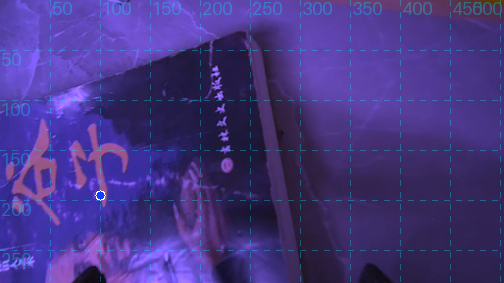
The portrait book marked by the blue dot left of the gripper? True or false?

True.

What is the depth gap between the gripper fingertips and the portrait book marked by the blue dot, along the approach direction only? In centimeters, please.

~5.0 centimeters.

